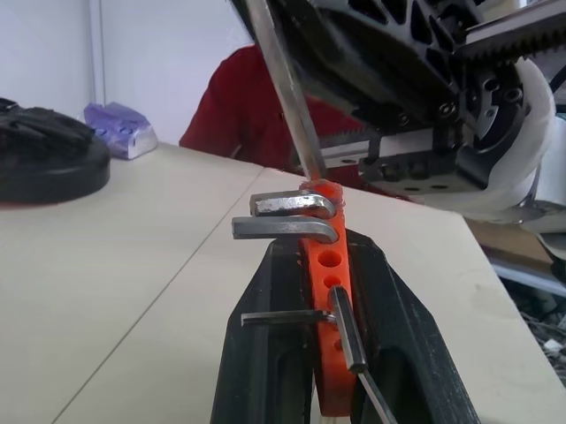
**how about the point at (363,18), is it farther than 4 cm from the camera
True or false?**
true

